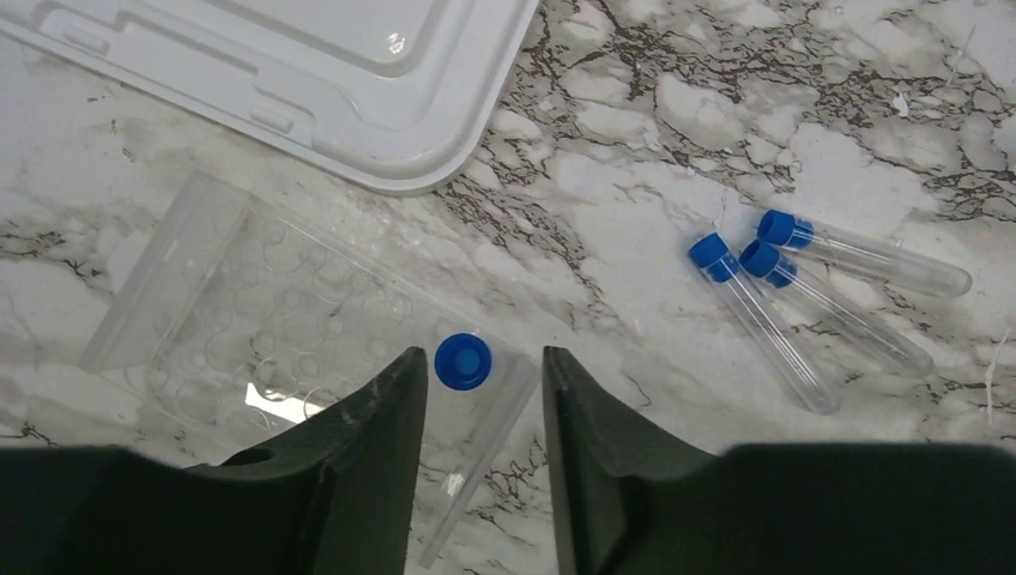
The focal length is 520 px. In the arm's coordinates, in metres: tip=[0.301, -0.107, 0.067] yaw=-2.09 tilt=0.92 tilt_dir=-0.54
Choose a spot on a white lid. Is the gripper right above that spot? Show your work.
White lid: at (357, 83)
Going straight down, the gripper lands at: (487, 348)
Gap right in the picture ≈ -0.049 m
Gap up in the picture ≈ 0.099 m
Picture right, in the arm's axes = (cos(yaw), sin(yaw)) = (cos(-2.09), sin(-2.09)) = (-0.496, -0.868)
Picture up, in the arm's axes = (-sin(yaw), cos(yaw)) = (0.868, -0.496)
Move = gap right × picture right + gap up × picture up = -0.049 × (-0.496, -0.868) + 0.099 × (0.868, -0.496) = (0.110, -0.007) m
Goal = tip + move = (0.301, -0.107) + (0.110, -0.007) = (0.411, -0.114) m
Distance to move = √(0.110² + (-0.007)²) = 0.110 m
Lined up (within 0.02 m)? 0.110 ≥ 0.02, so no
